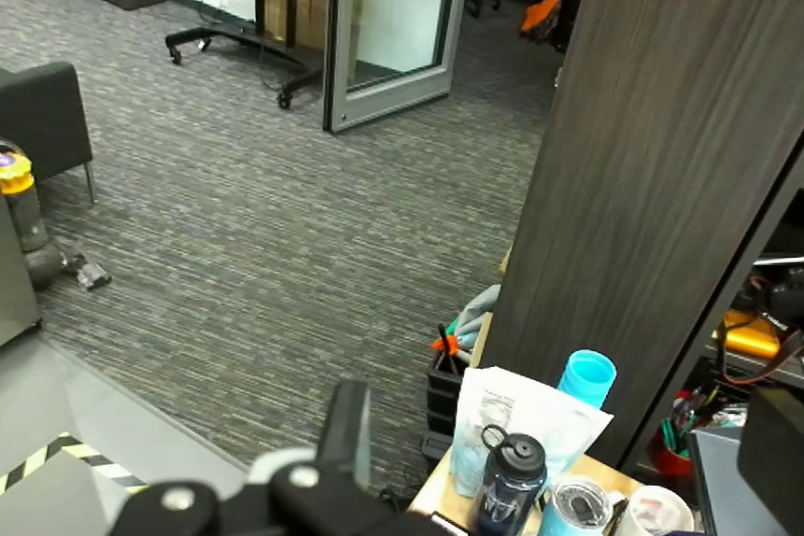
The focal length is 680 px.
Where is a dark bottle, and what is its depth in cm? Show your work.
Pixel: (503, 498)
Opposite edges: (482, 485), (536, 499)
Size in the image = sqrt((536 - 482)^2 + (499 - 485)^2) = 56 px
Real size ≈ 8.2 cm
Distance from the camera = focal length * real size / size in the image = 680 * 8.2 / 56 = 99.6 cm
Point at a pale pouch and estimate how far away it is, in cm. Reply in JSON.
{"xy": [513, 412], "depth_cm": 104.5}
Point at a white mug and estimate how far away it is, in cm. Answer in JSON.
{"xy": [641, 534], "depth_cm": 104.6}
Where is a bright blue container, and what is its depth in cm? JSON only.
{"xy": [587, 373], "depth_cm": 117.0}
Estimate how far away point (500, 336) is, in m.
1.532
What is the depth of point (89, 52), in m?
4.402
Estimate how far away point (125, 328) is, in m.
2.629
